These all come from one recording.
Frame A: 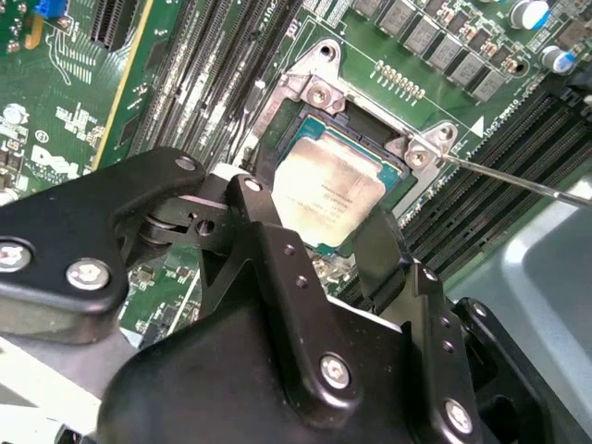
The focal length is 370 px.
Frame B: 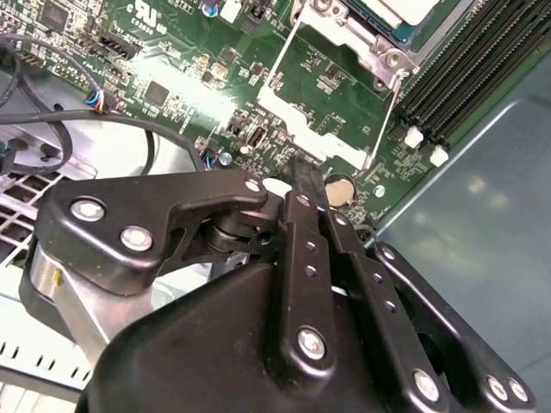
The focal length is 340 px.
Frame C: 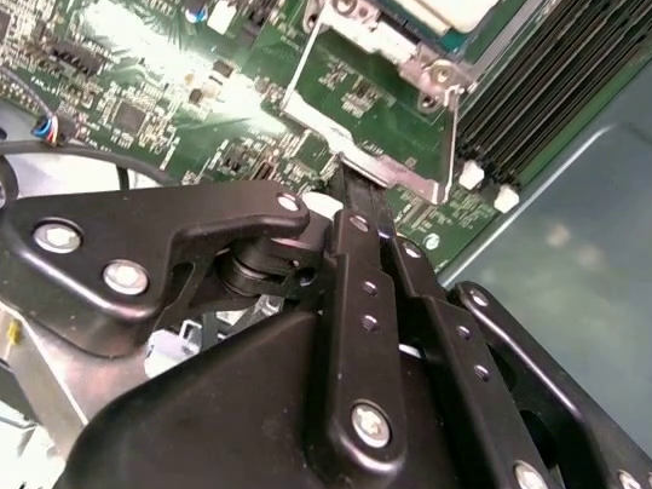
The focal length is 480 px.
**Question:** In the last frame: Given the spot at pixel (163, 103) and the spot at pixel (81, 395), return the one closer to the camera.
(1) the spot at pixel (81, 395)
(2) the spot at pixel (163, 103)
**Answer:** (1)

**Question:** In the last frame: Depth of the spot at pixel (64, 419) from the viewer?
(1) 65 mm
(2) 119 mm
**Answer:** (1)

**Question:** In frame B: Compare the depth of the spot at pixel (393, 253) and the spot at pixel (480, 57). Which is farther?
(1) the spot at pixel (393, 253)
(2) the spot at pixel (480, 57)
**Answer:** (2)

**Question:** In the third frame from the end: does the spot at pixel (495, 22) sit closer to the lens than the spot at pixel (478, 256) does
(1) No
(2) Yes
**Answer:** (2)

